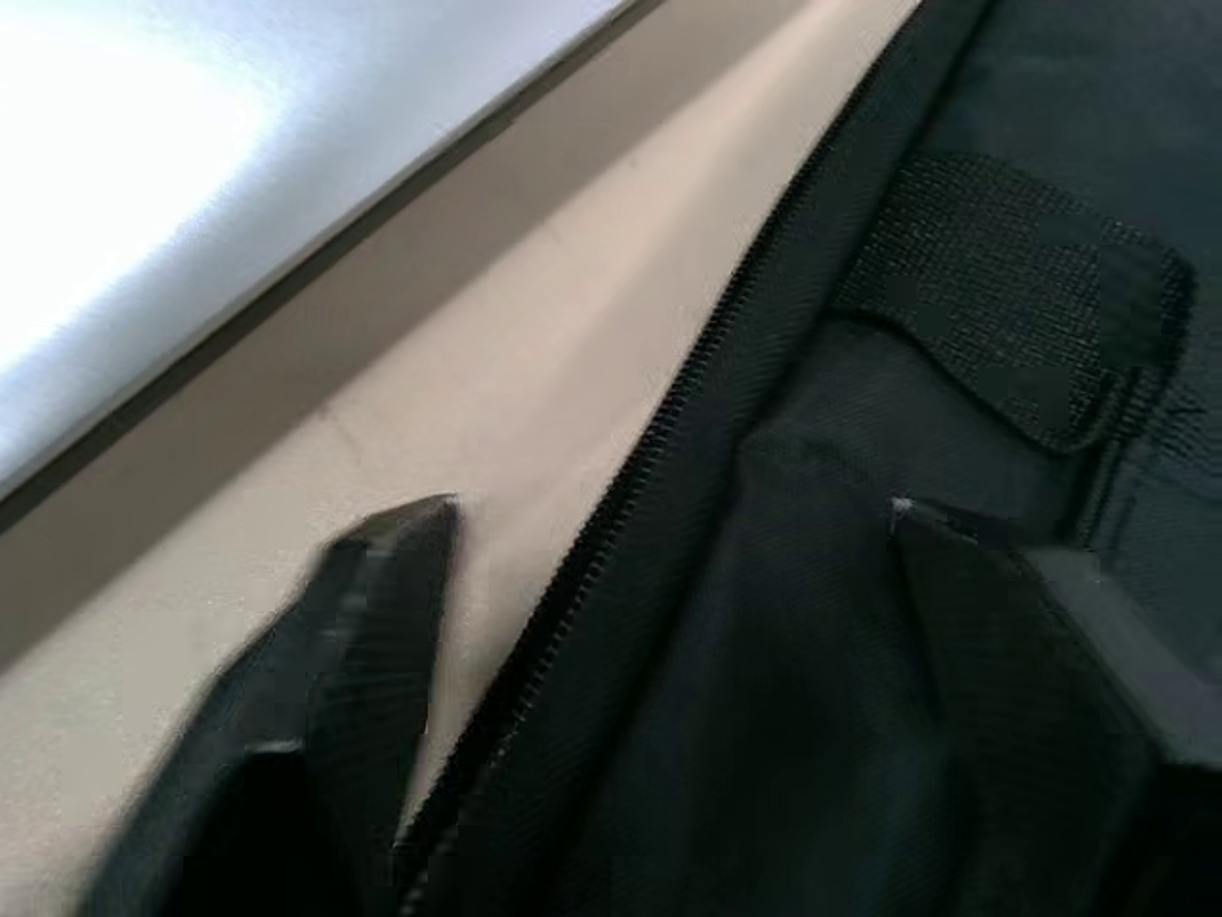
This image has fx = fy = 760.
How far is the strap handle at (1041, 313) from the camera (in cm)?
12.1
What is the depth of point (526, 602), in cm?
10.9
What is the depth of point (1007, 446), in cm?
11.6
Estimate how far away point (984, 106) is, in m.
0.140
